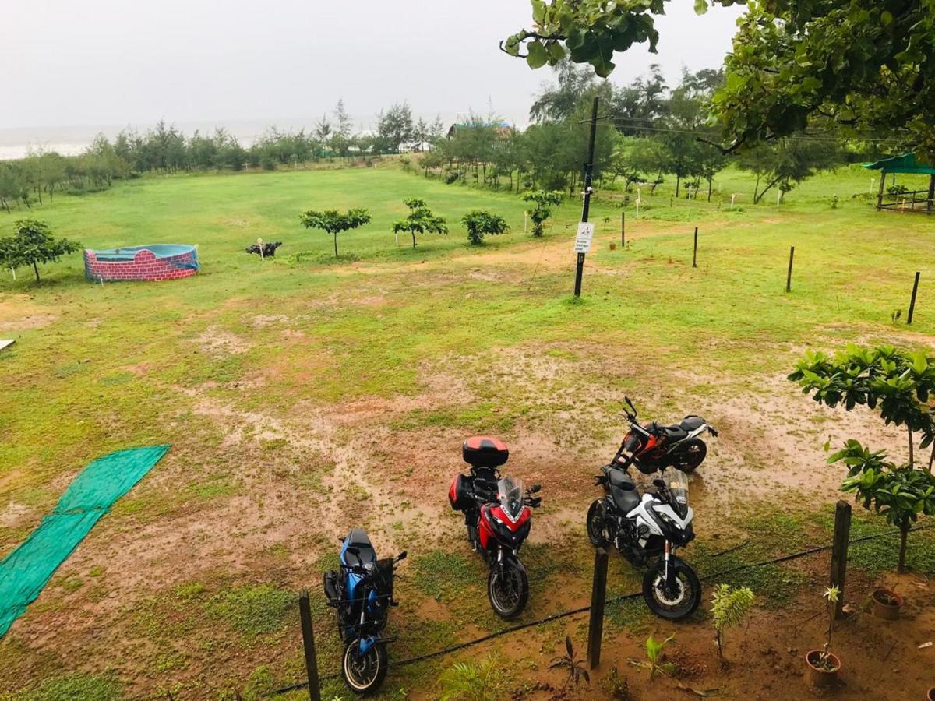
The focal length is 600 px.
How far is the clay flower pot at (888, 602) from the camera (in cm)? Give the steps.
Opposite edges: (886, 588), (886, 620)
Real size ≈ 23.2 cm
Size in the image = 620 − 588 = 32 px
Distance from the camera = focal length × real size / size in the image = 600 × 23.2 / 32 = 435.0 cm
